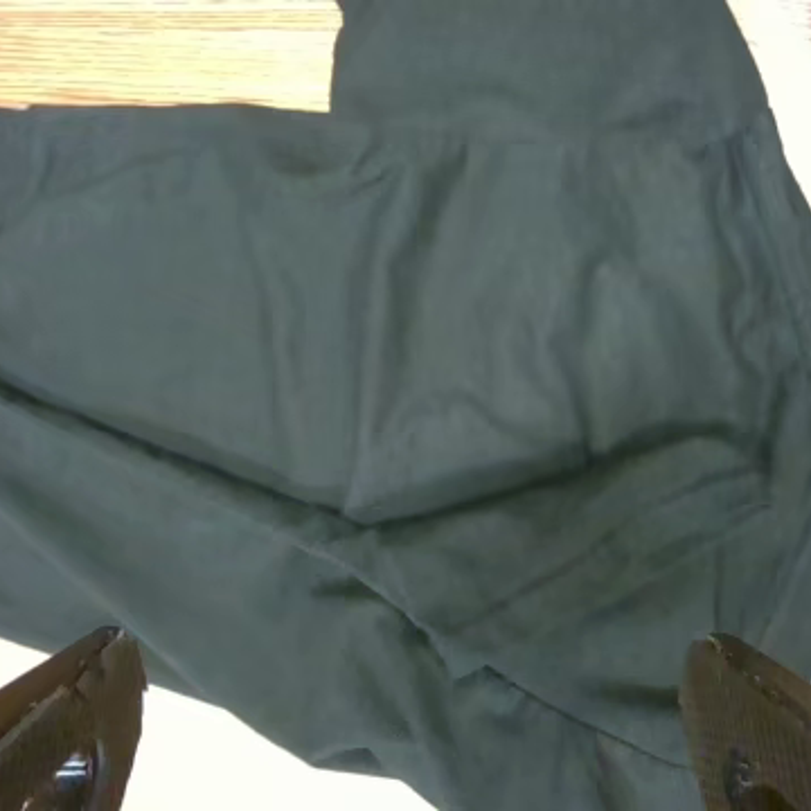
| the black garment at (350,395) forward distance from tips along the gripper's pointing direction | 25.2 cm |
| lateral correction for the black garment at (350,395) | Left |
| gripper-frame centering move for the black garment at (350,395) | 3.1 cm to the left, 7.3 cm down |
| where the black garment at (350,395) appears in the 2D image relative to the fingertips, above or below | Above |
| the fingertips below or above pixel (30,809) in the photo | Above |
